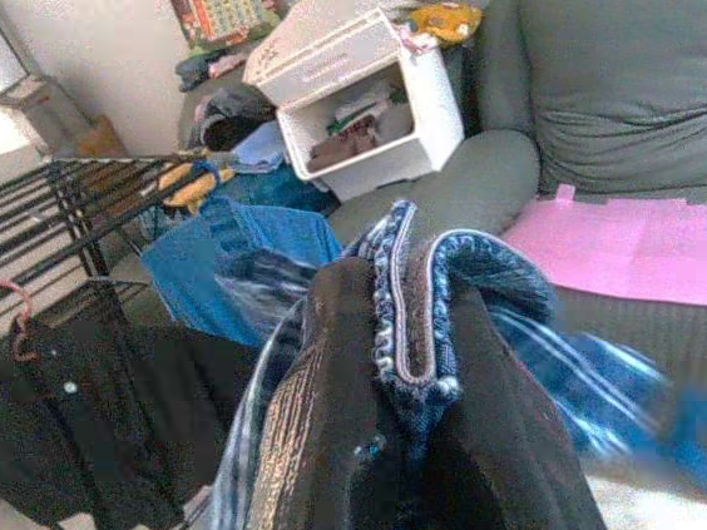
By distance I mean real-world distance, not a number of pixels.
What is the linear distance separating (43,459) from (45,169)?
75.7 cm

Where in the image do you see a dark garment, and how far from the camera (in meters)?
[67,424], 0.684 meters

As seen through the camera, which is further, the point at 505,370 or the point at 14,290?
the point at 14,290

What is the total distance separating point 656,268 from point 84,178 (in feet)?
3.693

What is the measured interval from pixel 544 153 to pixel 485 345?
1.244 m

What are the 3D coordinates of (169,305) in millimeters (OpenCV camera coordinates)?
(-342, 75, 945)

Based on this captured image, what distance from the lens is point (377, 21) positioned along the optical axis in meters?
0.991

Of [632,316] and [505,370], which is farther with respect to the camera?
[632,316]

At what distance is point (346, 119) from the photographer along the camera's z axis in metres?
1.243

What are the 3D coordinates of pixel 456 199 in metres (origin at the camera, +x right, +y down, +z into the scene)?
(0.207, -0.130, 1.010)

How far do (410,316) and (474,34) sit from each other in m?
1.463

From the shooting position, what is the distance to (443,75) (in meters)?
1.262

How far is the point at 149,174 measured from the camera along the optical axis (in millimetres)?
1003

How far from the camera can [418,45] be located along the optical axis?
1110 mm

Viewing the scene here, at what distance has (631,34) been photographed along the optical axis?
1035mm

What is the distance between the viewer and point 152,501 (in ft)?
2.397

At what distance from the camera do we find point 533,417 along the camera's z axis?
0.060 meters

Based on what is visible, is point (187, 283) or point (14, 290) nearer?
point (14, 290)
